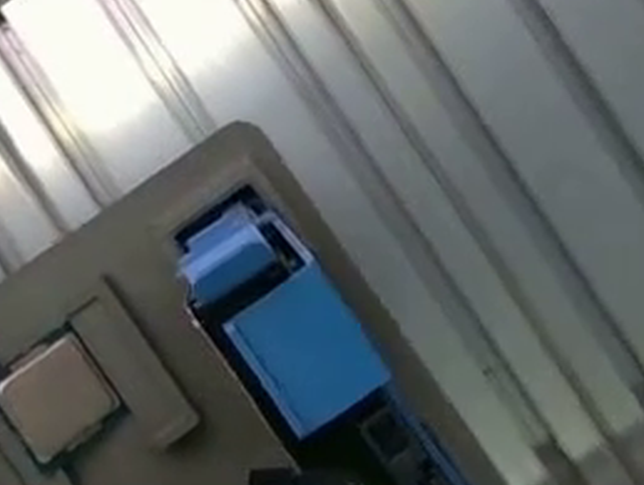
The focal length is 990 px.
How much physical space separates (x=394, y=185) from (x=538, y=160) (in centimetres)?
5.2

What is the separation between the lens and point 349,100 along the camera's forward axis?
34.6 cm

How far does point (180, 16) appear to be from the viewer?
337 millimetres

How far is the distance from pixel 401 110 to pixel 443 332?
0.079 meters

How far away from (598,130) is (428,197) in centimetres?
6.6

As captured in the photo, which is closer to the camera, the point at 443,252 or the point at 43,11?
the point at 43,11

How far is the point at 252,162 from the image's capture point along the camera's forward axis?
0.331 meters

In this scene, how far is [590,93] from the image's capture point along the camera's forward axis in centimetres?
35.7

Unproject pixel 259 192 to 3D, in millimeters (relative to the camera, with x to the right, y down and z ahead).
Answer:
(-21, -17, 322)

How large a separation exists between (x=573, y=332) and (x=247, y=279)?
8.01 inches

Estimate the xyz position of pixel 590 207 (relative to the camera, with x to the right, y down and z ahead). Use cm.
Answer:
(9.4, -1.3, 35.8)

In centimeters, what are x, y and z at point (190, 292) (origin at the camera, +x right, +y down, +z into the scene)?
(-2.5, 0.9, 18.6)

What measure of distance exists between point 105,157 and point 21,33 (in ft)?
0.172

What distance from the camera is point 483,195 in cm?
35.4

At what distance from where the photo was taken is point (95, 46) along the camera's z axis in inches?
13.18

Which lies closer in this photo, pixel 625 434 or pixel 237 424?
pixel 237 424

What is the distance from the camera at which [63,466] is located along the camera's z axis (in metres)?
0.332

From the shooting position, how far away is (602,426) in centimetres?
36.6

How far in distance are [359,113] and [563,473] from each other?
14.6 cm

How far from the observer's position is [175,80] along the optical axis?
1.117ft
